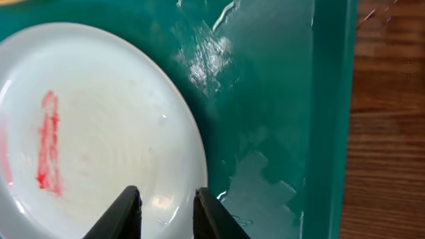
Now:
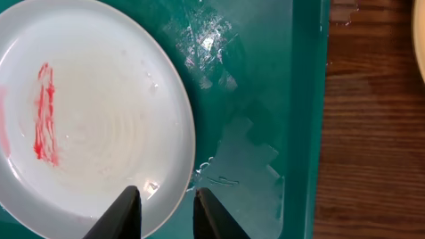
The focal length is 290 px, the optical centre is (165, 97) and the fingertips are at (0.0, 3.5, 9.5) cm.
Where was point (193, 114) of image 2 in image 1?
[204, 148]
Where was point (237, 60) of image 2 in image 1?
[252, 93]
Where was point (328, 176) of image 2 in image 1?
[350, 219]
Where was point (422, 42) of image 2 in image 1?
out of view
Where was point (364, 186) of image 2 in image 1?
[391, 232]
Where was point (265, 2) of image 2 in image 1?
[283, 34]
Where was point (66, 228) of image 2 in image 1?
out of view
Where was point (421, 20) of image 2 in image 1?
out of view
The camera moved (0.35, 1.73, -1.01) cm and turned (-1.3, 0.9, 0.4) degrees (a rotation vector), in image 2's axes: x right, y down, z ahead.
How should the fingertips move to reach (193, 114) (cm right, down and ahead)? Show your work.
In image 1: (204, 148)
Lens distortion: small
With the camera's turn undone = (204, 148) rotated by (1.3, -0.9, -0.4) degrees = (200, 141)
Shift in y = 141 - 114 = 27 px
Pixels from centre = 141 - 97 = 44 px
Depth = (focal length * move down - pixels from centre * move ahead) / shift = (290 * 1.73 - 44 * (-1.01)) / 27 = (501.7 - (-44.44)) / 27 = 546.14 / 27 = 20.2 cm
Right of the camera = (x - centre x) * depth / focal length = (193 - 165) * 20.2 / 290 = 2.0 cm
Down from the camera = (y - centre y) * depth / focal length = (114 - 97) * 20.2 / 290 = 1.2 cm
From the fingertips = (right, down, depth) - fingertips = (2.0, 1.2, 20.2) - (0.0, 3.5, 9.5) = (2.0, -2.3, 10.7) cm
Is that point where the fingertips would close? no
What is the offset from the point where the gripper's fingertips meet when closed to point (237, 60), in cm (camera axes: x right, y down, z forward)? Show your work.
In image 1: (252, 93)
Lens distortion: small
With the camera's turn undone = (252, 93) rotated by (1.3, -0.9, -0.4) degrees = (247, 86)
Shift in y = 86 - 60 = 26 px
Pixels from centre = 86 - 97 = -11 px
Depth = (focal length * move down - pixels from centre * move ahead) / shift = (290 * 1.73 - (-11) * (-1.01)) / 26 = (501.7 - 11.11) / 26 = 490.59 / 26 = 18.9 cm
Right of the camera = (x - centre x) * depth / focal length = (237 - 165) * 18.9 / 290 = 4.7 cm
Down from the camera = (y - centre y) * depth / focal length = (60 - 97) * 18.9 / 290 = -2.4 cm
From the fingertips = (right, down, depth) - fingertips = (4.7, -2.4, 18.9) - (0.0, 3.5, 9.5) = (4.7, -5.9, 9.4) cm
Is that point where the fingertips would close? no
